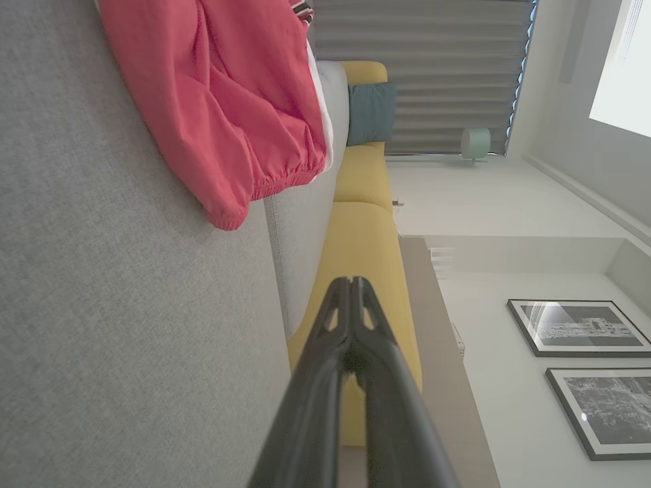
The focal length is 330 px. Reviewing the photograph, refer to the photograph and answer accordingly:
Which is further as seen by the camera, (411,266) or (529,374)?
(411,266)

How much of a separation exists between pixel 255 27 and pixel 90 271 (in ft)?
0.570

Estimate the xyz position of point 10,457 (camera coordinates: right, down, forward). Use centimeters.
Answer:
(-12.0, 8.2, 12.3)

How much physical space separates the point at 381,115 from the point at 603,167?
6.038ft

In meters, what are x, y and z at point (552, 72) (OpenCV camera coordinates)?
(2.280, -1.732, 3.188)

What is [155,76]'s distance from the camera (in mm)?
167

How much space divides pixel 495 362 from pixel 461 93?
2933mm

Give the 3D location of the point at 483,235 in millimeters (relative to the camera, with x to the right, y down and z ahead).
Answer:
(994, -54, 2029)

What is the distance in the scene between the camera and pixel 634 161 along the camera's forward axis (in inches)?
86.11

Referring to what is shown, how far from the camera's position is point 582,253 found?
6.639ft

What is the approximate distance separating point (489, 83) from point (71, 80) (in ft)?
13.155

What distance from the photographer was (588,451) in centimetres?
109.4

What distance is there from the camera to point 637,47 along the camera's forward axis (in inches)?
85.36

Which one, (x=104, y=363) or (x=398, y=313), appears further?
(x=398, y=313)

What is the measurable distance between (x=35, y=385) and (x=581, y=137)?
3.700 metres

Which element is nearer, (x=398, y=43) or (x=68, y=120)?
(x=68, y=120)

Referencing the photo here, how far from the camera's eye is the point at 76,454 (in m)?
0.150

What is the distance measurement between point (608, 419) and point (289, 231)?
147.8cm

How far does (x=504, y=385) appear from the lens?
139.8cm

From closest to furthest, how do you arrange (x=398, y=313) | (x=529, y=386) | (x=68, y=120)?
(x=68, y=120) < (x=398, y=313) < (x=529, y=386)

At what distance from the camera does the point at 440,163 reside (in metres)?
3.438

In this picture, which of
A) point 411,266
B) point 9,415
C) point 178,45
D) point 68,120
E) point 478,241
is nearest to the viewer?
point 9,415

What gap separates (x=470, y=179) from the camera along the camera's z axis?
2988mm
